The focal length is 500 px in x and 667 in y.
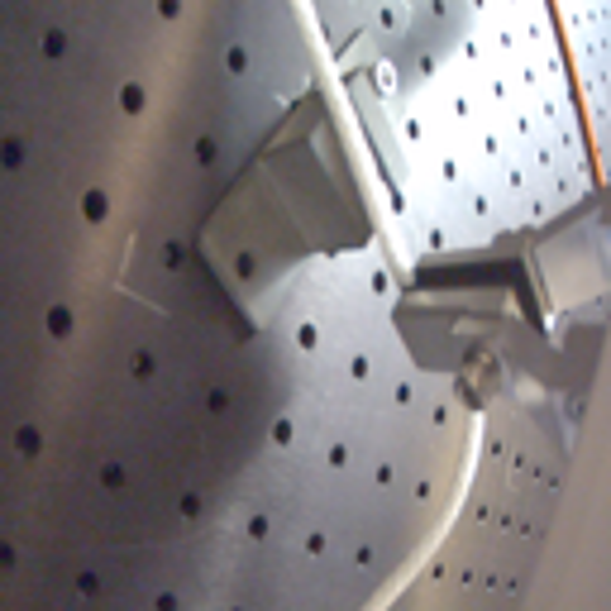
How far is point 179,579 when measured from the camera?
139 millimetres

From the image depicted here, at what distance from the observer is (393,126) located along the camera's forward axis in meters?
0.181

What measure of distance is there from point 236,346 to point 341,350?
0.041 meters

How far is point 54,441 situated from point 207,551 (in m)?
0.053

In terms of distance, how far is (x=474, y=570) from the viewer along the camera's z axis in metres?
0.229

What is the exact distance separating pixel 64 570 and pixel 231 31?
12.8cm

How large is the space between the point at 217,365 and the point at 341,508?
0.210ft

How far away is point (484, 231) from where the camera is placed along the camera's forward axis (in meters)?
0.222

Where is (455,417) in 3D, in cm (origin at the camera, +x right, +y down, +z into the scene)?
(6.4, 3.6, 21.3)

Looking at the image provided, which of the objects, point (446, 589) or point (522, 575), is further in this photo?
point (522, 575)

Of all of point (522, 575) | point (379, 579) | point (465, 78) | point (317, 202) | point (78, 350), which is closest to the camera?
point (78, 350)

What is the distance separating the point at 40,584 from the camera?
0.114m

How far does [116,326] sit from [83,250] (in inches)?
0.70

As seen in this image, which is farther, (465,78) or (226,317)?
(465,78)

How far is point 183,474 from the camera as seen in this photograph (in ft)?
0.458

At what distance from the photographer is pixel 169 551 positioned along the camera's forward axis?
137 millimetres

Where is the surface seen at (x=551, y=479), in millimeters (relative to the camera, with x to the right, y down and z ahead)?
(150, 80, 282)

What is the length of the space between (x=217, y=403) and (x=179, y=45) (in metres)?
0.083

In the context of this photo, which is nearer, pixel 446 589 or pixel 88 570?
pixel 88 570

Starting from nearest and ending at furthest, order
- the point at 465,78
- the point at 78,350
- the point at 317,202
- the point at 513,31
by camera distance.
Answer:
the point at 78,350, the point at 317,202, the point at 465,78, the point at 513,31

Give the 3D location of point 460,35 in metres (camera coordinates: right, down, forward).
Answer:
(0.069, -0.095, 0.211)

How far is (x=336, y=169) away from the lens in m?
0.133

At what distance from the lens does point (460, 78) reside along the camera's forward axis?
0.689ft
